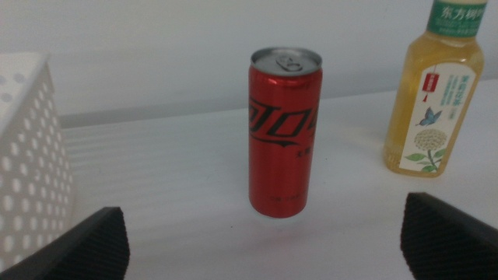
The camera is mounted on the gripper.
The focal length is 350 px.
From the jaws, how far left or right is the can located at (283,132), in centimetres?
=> Probably 2.3 cm right.
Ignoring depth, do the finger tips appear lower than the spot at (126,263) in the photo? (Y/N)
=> N.
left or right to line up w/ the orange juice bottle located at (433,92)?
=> Going by the photo, right.
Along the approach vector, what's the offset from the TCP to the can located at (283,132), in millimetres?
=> Approximately 153 mm.
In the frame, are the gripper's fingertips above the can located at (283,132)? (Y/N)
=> N.
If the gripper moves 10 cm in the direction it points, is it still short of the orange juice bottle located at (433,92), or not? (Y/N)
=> Y
